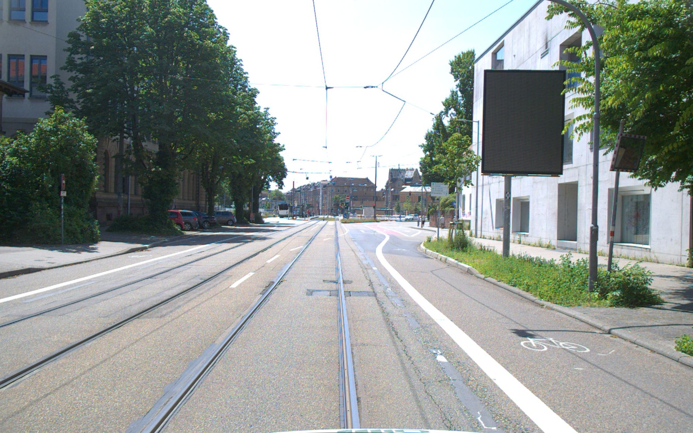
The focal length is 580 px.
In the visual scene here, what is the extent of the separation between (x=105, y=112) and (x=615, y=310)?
3425 centimetres

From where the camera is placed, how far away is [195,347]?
6630 millimetres

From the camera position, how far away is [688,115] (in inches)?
410

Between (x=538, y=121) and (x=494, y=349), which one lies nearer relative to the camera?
(x=494, y=349)

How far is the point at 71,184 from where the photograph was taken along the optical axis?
83.8 ft

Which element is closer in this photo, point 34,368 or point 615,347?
point 34,368

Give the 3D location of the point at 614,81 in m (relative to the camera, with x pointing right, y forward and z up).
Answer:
(6.26, 13.93, 2.99)

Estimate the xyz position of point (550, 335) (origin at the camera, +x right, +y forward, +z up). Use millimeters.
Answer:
(2760, 8110, -1618)

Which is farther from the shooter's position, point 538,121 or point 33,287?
point 538,121

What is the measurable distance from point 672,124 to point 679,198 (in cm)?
641

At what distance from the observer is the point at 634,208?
73.7 feet

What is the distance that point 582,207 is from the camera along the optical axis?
25.9m

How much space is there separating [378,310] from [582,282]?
16.0 feet

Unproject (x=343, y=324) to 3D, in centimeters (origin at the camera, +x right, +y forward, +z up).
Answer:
(-12, 837, -152)

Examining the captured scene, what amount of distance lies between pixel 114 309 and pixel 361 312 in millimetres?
3863

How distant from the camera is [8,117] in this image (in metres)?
36.1

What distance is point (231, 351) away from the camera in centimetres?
651

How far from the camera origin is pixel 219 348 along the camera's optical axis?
6702mm

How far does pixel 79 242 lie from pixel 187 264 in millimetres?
9578

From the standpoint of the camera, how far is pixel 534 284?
12529 mm

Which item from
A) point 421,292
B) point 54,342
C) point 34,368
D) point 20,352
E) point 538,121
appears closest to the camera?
point 34,368

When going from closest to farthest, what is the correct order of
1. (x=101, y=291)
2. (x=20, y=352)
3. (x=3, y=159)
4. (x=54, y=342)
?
(x=20, y=352)
(x=54, y=342)
(x=101, y=291)
(x=3, y=159)

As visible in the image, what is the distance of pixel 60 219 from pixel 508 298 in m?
19.6
